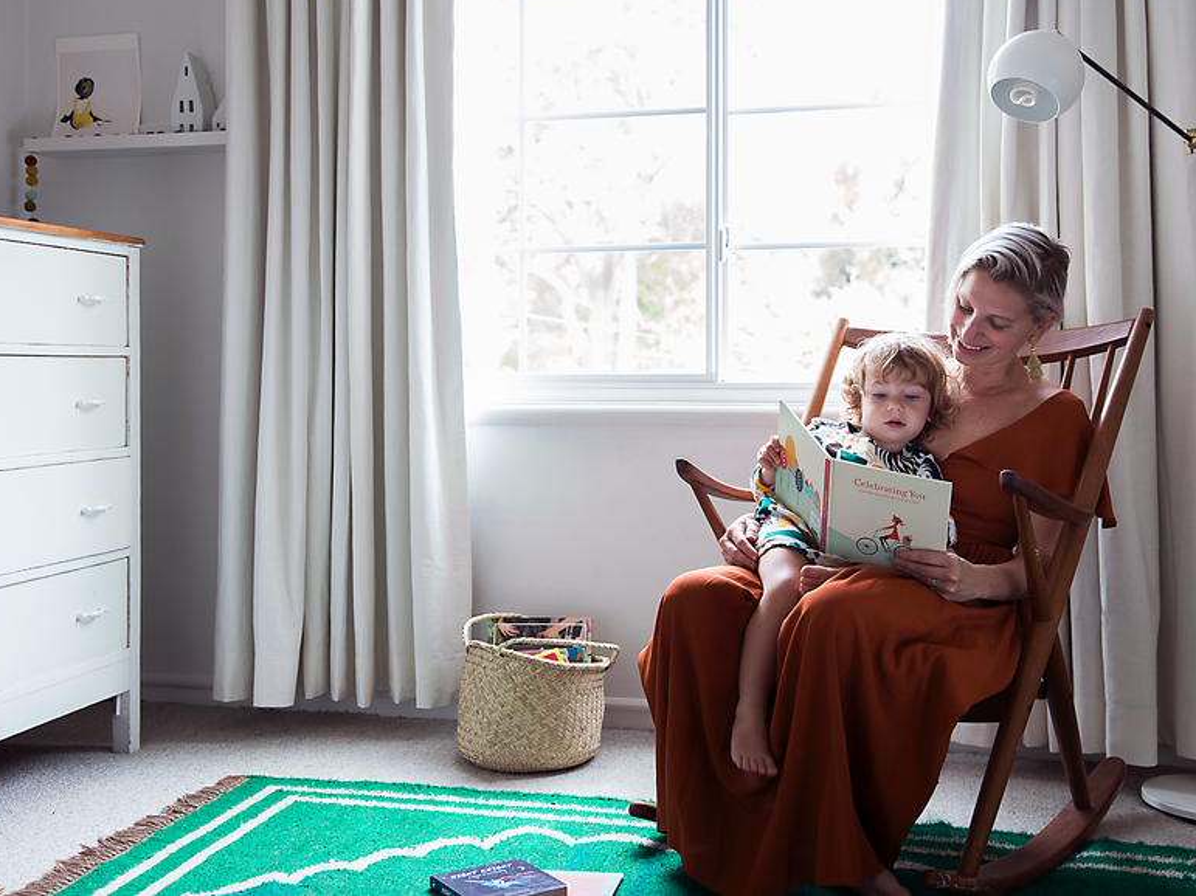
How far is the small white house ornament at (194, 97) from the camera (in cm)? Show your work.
Endpoints: (199, 58), (181, 132)
Actual size: about 19.3 cm
Apparent size = sqrt((199 - 181)^2 + (132 - 58)^2) = 76 px
Focal length: about 1160 px
Depth = focal length * actual size / apparent size = 1160 * 19.3 / 76 = 294.6 cm
